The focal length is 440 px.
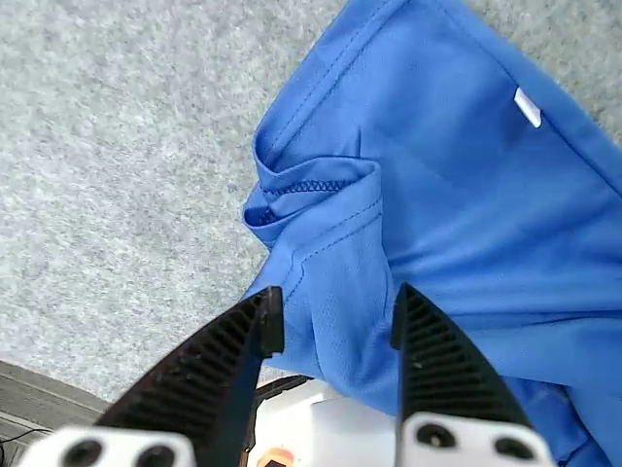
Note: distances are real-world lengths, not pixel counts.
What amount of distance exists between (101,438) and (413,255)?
0.159 m

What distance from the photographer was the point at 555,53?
0.180m

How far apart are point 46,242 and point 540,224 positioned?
233 millimetres

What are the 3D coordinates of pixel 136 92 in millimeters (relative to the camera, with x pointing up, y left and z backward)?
(58, 69, -188)

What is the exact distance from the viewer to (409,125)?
18.3 centimetres

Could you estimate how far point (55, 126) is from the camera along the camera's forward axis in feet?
0.638

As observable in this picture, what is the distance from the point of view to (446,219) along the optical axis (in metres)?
0.199

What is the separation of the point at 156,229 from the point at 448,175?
13.8cm

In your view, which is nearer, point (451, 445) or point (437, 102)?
point (451, 445)

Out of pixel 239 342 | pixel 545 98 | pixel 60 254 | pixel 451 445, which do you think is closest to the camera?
pixel 451 445

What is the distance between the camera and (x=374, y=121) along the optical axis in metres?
0.183

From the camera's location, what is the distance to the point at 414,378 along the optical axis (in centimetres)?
9.0

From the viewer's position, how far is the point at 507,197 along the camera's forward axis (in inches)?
7.61

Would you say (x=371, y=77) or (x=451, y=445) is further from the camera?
(x=371, y=77)

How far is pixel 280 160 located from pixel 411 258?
7.6 centimetres

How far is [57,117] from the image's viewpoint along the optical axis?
0.192 metres

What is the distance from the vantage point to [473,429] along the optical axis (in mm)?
74

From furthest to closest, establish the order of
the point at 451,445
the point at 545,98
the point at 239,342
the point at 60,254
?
the point at 60,254, the point at 545,98, the point at 239,342, the point at 451,445

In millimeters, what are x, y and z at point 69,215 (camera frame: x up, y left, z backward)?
(6, 110, -212)

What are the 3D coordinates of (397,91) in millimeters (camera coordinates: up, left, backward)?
(55, -39, -178)

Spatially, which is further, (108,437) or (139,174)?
(139,174)

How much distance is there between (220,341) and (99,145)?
132 millimetres

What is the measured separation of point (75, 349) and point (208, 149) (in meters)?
0.143
